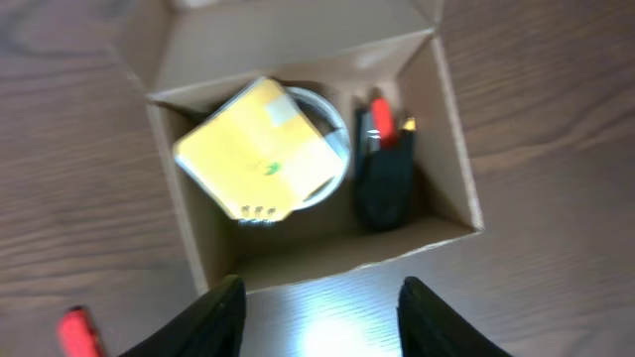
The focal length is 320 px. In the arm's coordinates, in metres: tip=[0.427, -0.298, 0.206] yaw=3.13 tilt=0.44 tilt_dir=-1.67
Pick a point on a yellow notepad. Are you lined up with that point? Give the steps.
Yellow notepad: pixel (259, 158)
Going straight down, the gripper lands at: (308, 211)
Error right in the picture ≈ -0.033 m
Error up in the picture ≈ 0.046 m
Picture right, in the arm's axes = (cos(yaw), sin(yaw)) = (cos(3.13), sin(3.13)) = (-1.000, 0.012)
Picture up, in the arm's axes = (-sin(yaw), cos(yaw)) = (-0.012, -1.000)
Move = error right * picture right + error up * picture up = -0.033 * (-1.000, 0.012) + 0.046 * (-0.012, -1.000) = (0.032, -0.046) m
Target = tip + move = (0.427, -0.298) + (0.032, -0.046) = (0.459, -0.344) m
Distance to move = sqrt(0.032^2 + (-0.046)^2) = 0.056 m
Lined up (within 0.02 m)? 0.056 >= 0.02, so no
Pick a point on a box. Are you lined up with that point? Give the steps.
Box: pixel (347, 49)
Going straight down, the gripper lands at: (308, 211)
Error right in the picture ≈ 0.024 m
Error up in the picture ≈ 0.119 m
Picture right, in the arm's axes = (cos(yaw), sin(yaw)) = (cos(3.13), sin(3.13)) = (-1.000, 0.012)
Picture up, in the arm's axes = (-sin(yaw), cos(yaw)) = (-0.012, -1.000)
Move = error right * picture right + error up * picture up = 0.024 * (-1.000, 0.012) + 0.119 * (-0.012, -1.000) = (-0.025, -0.119) m
Target = tip + move = (0.427, -0.298) + (-0.025, -0.119) = (0.402, -0.417) m
Distance to move = sqrt((-0.025)^2 + (-0.119)^2) = 0.122 m
Lined up (within 0.02 m)? 0.122 >= 0.02, so no
